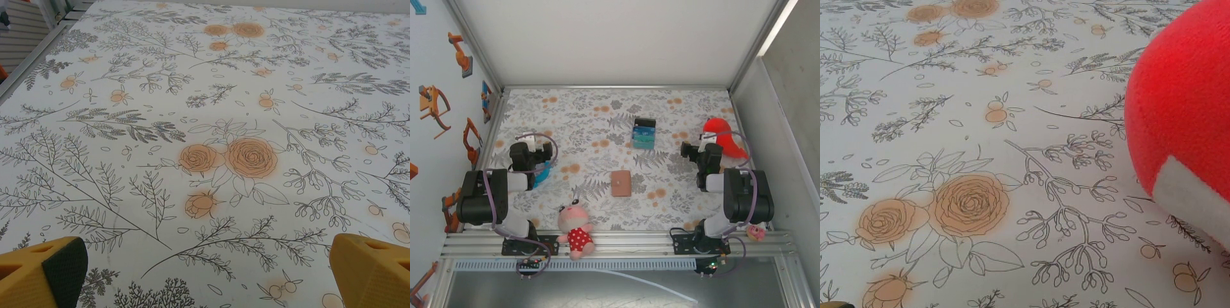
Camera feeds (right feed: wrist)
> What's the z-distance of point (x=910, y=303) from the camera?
16.4 cm
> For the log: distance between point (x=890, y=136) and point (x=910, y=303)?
10.7 cm
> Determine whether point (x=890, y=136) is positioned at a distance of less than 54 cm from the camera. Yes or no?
yes
